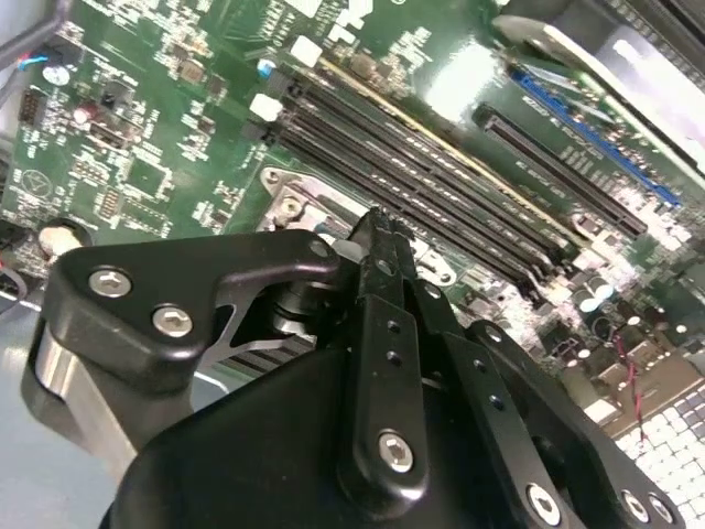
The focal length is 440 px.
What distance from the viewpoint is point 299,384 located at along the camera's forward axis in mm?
75

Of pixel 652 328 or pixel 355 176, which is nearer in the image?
pixel 355 176

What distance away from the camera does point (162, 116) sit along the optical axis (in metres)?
0.171

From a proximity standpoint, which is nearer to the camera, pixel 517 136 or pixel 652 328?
pixel 517 136

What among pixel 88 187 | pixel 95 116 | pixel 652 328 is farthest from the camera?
pixel 652 328

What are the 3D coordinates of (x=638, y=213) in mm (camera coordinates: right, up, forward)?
(128, 22, 193)

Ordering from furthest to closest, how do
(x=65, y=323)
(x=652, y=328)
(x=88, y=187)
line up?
(x=652, y=328), (x=88, y=187), (x=65, y=323)

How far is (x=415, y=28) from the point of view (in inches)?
6.08

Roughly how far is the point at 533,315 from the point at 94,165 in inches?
8.55

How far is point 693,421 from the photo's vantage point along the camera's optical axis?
195mm

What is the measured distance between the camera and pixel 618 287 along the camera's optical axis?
214mm

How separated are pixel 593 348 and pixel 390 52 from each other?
185mm

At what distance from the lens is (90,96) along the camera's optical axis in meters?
0.167

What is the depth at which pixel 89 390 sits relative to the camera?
66mm

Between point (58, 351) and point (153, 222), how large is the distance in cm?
13.8

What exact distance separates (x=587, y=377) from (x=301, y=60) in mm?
209

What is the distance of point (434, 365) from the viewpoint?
98mm

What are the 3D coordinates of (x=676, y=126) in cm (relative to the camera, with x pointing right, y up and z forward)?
(7.8, 3.3, 10.4)

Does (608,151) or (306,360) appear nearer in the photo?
(306,360)

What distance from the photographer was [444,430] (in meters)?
0.080

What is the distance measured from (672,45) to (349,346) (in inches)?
6.47

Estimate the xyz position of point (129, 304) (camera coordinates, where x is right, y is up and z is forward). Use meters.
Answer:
(-0.035, -0.007, 0.068)

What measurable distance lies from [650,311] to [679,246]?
0.036 meters
